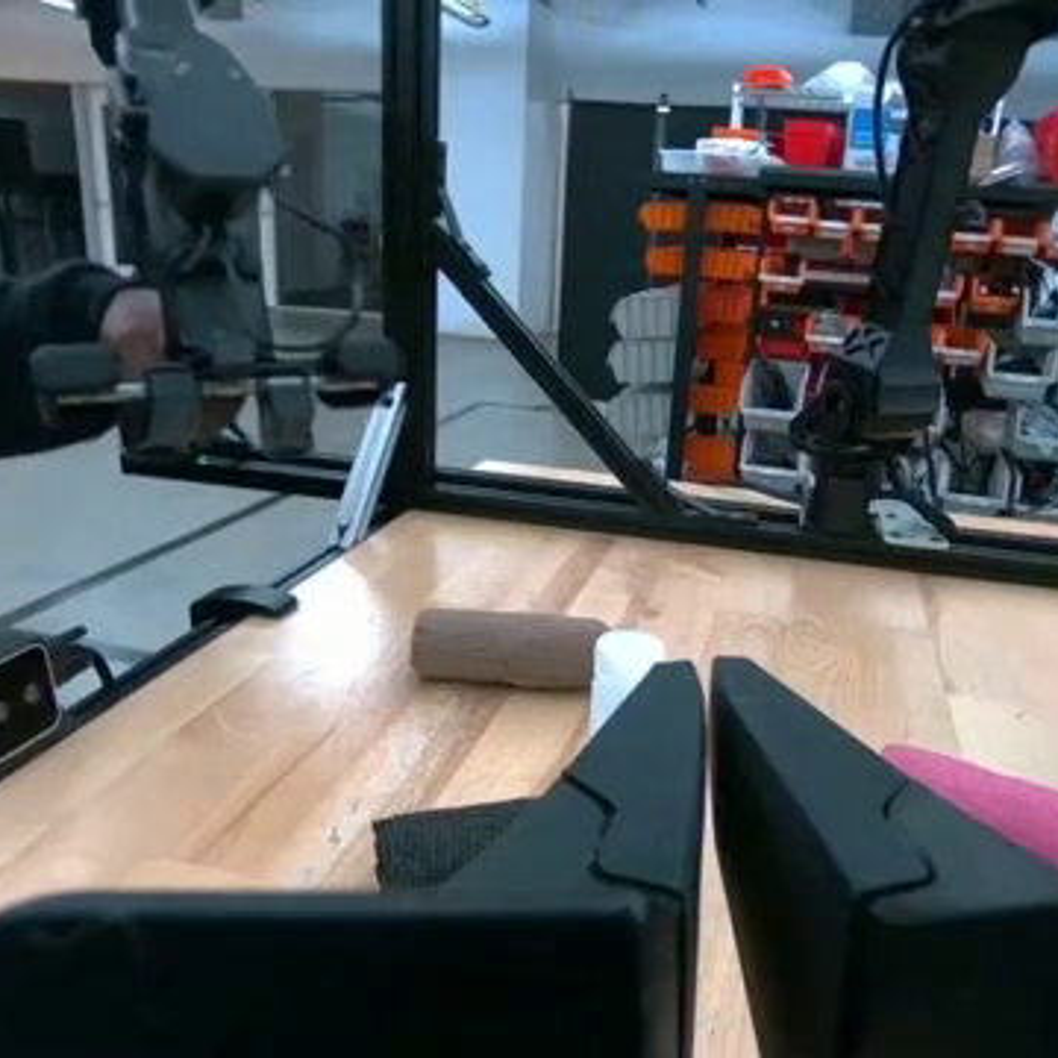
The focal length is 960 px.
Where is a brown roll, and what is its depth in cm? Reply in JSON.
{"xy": [474, 645], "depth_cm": 51.2}
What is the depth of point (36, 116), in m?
4.51
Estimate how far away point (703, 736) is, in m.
0.09
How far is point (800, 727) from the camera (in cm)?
8.6
